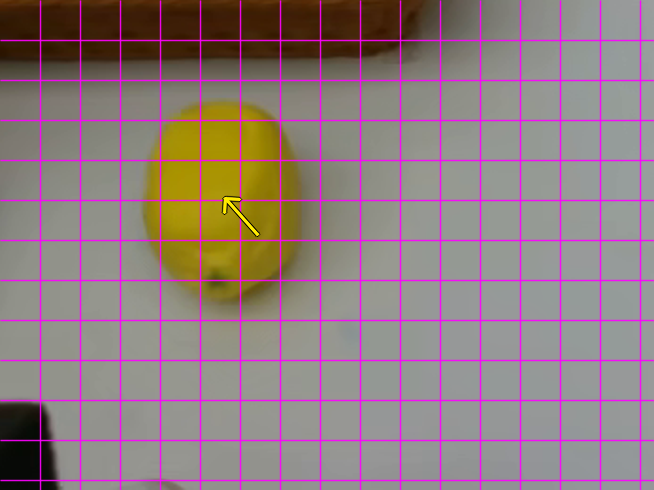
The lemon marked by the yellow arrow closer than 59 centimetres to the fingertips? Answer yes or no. Yes
